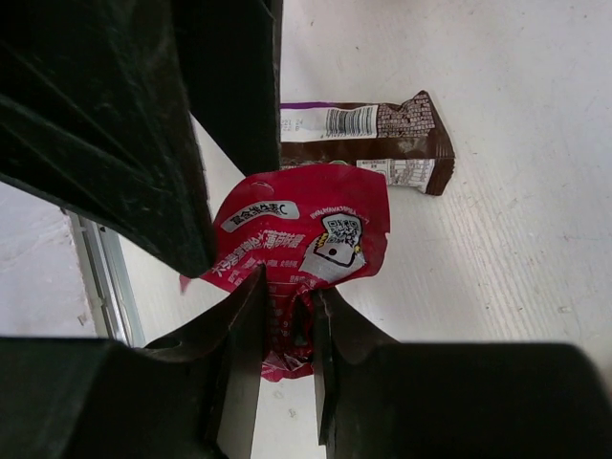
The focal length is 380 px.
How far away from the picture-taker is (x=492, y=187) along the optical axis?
0.219 meters

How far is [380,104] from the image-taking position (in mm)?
216

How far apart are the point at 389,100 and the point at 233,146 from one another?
12.8cm

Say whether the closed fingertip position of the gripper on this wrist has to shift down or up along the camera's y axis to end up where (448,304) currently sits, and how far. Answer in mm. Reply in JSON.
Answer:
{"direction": "down", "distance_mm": 25}

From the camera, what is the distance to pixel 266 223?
0.418ft

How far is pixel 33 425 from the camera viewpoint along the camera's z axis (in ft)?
0.098

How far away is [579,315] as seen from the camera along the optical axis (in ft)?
0.674

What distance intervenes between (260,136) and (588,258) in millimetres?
190

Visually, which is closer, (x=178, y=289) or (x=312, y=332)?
(x=312, y=332)

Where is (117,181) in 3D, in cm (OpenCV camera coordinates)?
(-4.8, -1.4, 9.4)

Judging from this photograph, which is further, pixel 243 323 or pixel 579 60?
pixel 579 60

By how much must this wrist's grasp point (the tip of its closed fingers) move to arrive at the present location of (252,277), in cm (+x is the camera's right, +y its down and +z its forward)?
(-1.2, -0.2, -2.2)

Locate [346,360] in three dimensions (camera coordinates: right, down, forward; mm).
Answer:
(7, 21, 62)

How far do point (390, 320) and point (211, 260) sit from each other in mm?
157

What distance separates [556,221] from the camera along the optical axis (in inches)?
8.21

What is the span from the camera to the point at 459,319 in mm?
224

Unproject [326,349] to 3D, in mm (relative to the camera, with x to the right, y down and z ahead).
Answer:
(5, 27, 88)

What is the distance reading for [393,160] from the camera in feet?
0.705

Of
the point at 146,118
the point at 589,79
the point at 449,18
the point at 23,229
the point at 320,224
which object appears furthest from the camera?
the point at 23,229

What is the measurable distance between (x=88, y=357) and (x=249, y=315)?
0.070 metres

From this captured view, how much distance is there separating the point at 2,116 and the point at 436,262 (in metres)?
0.212

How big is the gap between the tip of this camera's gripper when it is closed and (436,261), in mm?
117

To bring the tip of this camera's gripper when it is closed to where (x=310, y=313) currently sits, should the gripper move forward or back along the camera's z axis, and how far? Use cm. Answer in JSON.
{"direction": "back", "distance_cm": 2.2}

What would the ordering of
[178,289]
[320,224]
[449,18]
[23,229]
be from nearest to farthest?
[320,224], [449,18], [178,289], [23,229]

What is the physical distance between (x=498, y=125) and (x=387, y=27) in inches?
3.68

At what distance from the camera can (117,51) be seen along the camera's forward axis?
6.7cm

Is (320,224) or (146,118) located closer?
(146,118)
